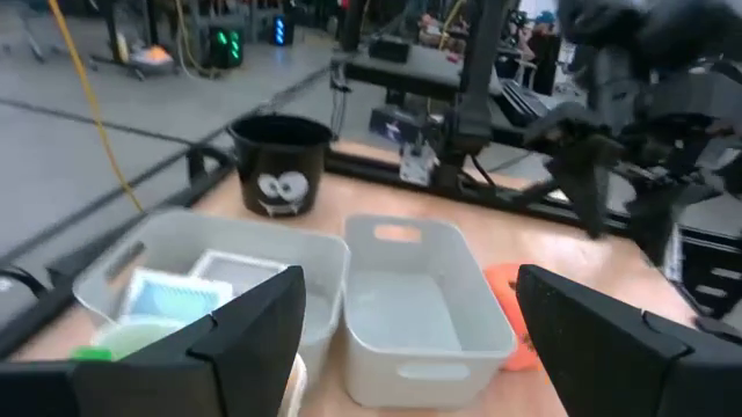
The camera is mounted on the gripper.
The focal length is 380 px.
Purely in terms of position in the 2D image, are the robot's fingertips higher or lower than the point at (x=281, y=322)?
The robot's fingertips are higher in the 2D image.
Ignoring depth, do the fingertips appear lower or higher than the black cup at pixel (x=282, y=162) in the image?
In the image, the fingertips appear lower than the black cup at pixel (x=282, y=162).
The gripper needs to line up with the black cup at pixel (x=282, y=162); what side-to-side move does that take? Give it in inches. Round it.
5 inches left to line up with the black cup at pixel (x=282, y=162).
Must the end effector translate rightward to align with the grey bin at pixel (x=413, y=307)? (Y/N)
Y
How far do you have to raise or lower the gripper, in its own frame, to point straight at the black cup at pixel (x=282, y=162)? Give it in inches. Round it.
In the tool frame, the vertical correction needed to align with the black cup at pixel (x=282, y=162) is 2 inches down.
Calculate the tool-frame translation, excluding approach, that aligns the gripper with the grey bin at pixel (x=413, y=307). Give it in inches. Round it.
The in-plane displacement from the gripper axis to the grey bin at pixel (x=413, y=307) amounts to 1 inch right and 8 inches down.
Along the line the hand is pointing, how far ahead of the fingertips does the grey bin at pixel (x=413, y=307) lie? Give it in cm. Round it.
Around 27 centimeters to go.
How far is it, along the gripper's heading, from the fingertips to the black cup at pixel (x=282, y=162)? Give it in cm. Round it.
39 centimeters in the pointing direction.
